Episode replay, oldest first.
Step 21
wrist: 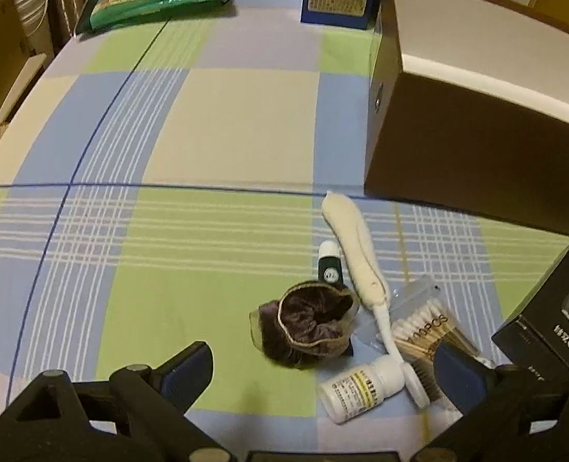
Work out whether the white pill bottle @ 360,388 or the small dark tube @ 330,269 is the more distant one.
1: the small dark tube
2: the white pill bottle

1

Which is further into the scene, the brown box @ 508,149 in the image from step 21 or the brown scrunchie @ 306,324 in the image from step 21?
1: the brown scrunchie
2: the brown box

2

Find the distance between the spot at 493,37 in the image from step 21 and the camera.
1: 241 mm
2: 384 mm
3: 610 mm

2

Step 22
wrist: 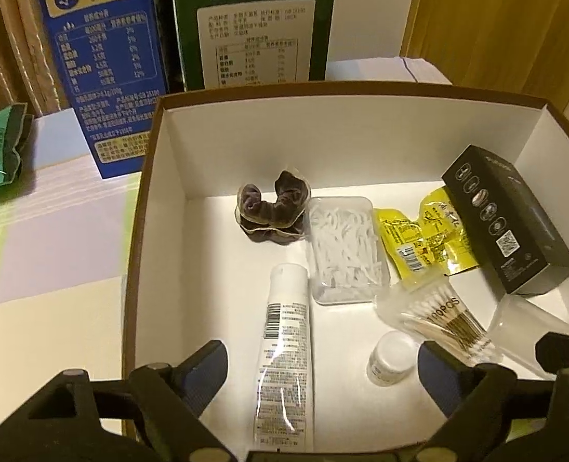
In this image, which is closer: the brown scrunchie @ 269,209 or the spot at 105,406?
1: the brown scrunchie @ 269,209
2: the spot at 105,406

2

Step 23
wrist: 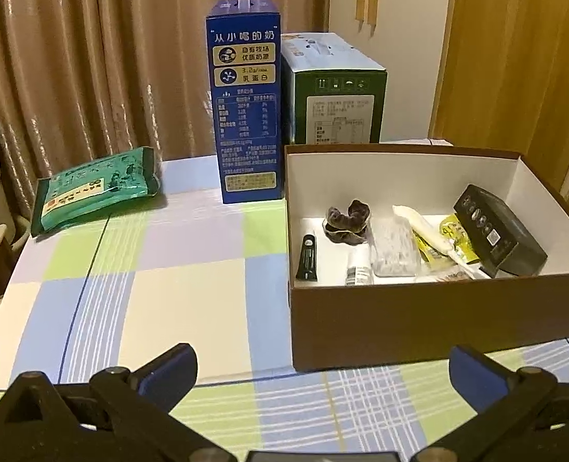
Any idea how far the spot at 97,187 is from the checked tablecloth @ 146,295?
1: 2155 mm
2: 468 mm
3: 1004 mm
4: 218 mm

4

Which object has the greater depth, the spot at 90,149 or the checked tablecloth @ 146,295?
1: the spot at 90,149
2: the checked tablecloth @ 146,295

1

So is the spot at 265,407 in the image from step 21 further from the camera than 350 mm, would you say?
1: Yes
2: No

2

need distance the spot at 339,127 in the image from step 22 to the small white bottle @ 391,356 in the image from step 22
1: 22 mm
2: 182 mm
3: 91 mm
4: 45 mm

2

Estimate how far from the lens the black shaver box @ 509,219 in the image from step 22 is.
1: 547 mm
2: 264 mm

2

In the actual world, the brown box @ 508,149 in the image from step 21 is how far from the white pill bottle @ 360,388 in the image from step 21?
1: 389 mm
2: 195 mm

2

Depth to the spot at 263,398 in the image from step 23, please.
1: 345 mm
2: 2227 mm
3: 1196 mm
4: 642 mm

1

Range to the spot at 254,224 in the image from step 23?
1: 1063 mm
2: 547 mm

2

